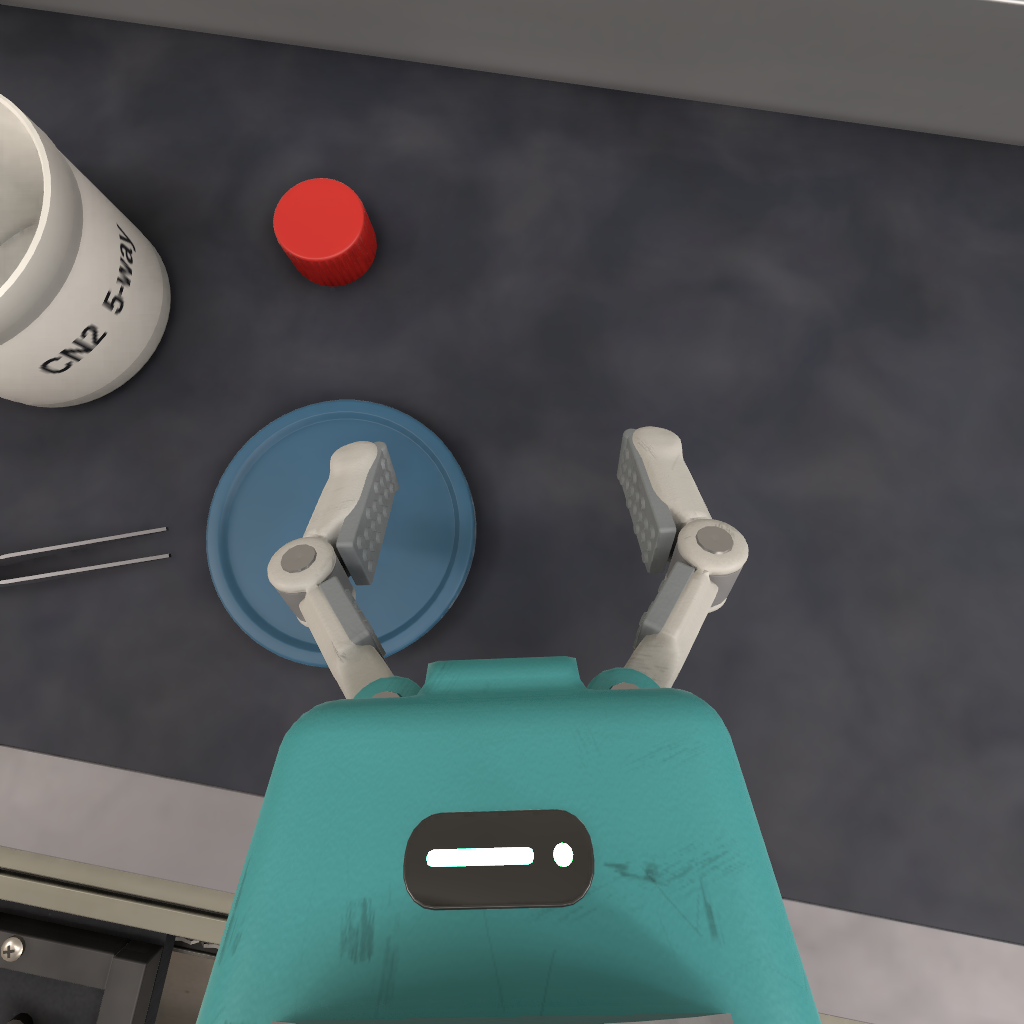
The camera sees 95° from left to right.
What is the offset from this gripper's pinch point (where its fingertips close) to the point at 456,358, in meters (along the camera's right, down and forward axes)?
(-0.020, -0.048, 0.061)

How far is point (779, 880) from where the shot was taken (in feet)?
0.508

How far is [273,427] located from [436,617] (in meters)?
0.090

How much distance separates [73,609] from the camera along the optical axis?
0.556 feet

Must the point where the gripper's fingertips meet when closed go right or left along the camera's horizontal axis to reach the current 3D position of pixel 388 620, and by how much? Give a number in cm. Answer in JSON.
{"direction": "left", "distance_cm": 4.1}

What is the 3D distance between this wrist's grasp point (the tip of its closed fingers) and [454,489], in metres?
0.049

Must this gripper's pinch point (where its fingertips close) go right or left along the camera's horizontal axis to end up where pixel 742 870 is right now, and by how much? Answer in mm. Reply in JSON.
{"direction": "right", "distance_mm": 24}

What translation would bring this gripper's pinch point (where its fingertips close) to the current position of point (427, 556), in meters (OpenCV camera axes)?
(-0.028, 0.027, 0.044)

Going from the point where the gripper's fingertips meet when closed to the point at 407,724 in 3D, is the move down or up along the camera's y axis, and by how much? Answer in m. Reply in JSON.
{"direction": "down", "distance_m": 0.037}

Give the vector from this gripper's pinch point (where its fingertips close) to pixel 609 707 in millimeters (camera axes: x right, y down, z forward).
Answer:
(14, 35, -62)

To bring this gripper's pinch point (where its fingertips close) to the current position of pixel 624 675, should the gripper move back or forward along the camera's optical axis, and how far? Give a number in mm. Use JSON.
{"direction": "back", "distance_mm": 47}

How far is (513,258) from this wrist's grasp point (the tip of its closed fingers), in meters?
0.111

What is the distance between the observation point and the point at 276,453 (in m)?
0.169

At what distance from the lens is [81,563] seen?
172 millimetres

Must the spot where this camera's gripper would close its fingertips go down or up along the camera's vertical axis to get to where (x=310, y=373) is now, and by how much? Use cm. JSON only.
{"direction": "up", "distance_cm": 4.2}

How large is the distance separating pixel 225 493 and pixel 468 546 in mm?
88

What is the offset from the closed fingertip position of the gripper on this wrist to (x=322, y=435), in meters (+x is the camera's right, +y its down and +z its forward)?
(-0.067, -0.017, 0.050)

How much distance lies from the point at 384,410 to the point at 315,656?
88 millimetres

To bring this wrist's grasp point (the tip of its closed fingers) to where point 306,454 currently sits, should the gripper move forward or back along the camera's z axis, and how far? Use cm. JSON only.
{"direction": "forward", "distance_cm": 4.9}

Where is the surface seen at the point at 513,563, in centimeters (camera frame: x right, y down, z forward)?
(0.1, 1.9, 17.0)
